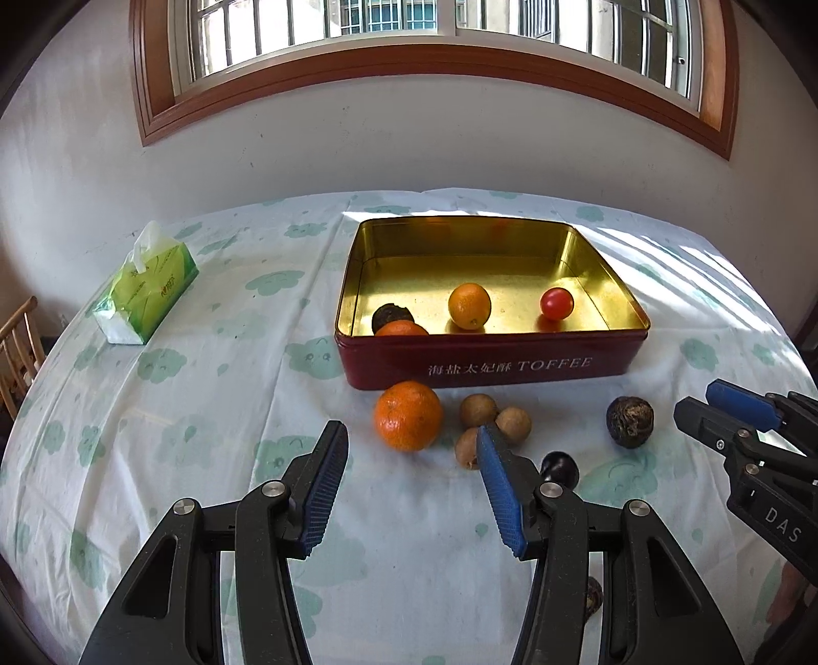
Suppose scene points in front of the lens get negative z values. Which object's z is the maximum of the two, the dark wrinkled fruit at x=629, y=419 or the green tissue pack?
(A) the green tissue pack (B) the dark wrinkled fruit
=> (B) the dark wrinkled fruit
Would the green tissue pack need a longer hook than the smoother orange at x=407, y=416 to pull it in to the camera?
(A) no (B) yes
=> (B) yes
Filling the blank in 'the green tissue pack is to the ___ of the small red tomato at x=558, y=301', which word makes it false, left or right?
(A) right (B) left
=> (A) right
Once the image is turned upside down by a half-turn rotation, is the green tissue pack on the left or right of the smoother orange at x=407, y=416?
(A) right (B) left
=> (A) right
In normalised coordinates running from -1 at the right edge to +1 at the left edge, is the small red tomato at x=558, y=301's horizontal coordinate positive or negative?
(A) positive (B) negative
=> (B) negative
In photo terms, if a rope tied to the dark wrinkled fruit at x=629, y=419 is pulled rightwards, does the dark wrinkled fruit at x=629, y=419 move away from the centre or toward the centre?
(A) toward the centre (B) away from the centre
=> (B) away from the centre
